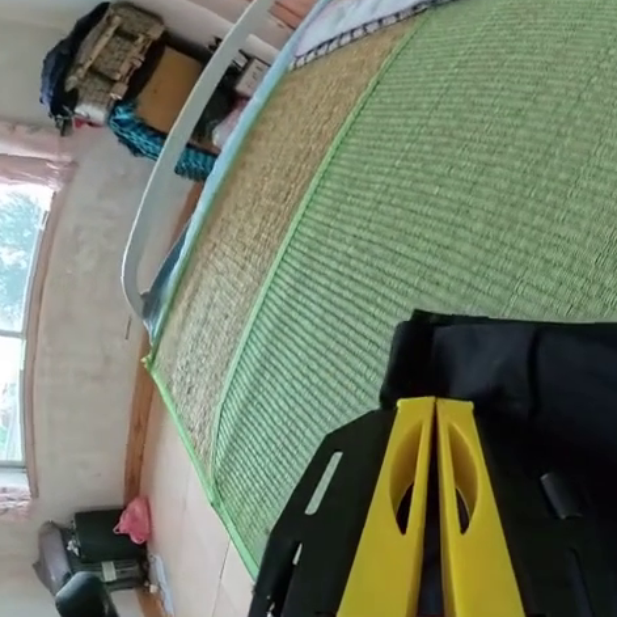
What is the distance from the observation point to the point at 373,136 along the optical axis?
0.390 m

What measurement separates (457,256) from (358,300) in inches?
4.06

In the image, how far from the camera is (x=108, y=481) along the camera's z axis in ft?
12.050

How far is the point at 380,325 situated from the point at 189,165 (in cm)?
253.3

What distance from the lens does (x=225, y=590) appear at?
200.1 centimetres

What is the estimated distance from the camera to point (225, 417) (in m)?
0.488

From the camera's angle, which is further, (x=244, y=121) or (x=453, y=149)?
(x=244, y=121)

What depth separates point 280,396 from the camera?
39.2 centimetres

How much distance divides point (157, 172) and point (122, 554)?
415.6 cm

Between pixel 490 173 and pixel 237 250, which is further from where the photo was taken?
pixel 237 250

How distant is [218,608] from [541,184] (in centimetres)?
297.0

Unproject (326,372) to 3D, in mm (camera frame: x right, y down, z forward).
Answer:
(16, 59, 341)

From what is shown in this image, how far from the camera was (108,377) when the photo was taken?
11.058 feet

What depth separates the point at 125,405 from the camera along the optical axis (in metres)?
3.540

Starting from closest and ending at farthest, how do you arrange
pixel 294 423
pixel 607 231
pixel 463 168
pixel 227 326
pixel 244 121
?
pixel 607 231 < pixel 463 168 < pixel 294 423 < pixel 227 326 < pixel 244 121

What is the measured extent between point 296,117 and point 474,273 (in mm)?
450

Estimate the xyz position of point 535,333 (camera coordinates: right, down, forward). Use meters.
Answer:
(0.129, 0.009, 0.185)

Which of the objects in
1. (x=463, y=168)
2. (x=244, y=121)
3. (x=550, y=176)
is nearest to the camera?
(x=550, y=176)

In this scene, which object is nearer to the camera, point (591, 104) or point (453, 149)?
point (591, 104)

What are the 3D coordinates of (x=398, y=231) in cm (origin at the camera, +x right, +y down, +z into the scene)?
(7.5, -6.9, 31.8)

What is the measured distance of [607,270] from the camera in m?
0.169

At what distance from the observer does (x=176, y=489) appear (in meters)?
2.869

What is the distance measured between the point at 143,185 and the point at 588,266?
3.363m
